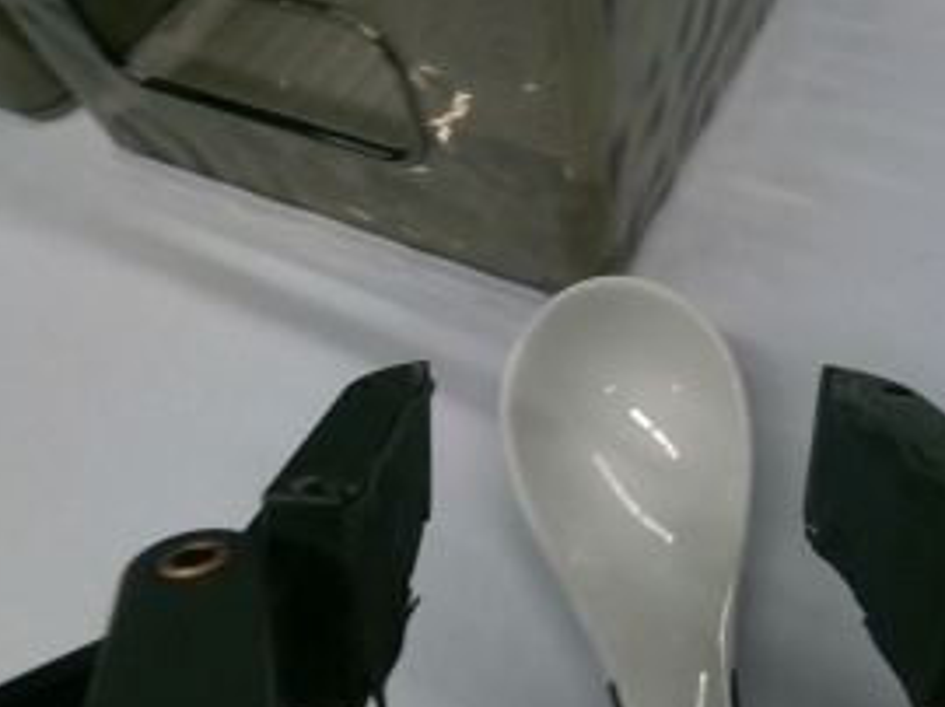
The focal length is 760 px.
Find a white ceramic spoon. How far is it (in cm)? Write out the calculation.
Pixel: (621, 393)
Edges: (533, 528), (743, 528)
Size in pixels = 743 - 533 = 210 px
True size: about 3.5 cm
Distance = focal length * true size / size in pixels = 760 * 3.5 / 210 = 12.7 cm
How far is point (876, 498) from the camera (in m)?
0.082
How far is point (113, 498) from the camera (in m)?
0.149
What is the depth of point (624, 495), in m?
0.129
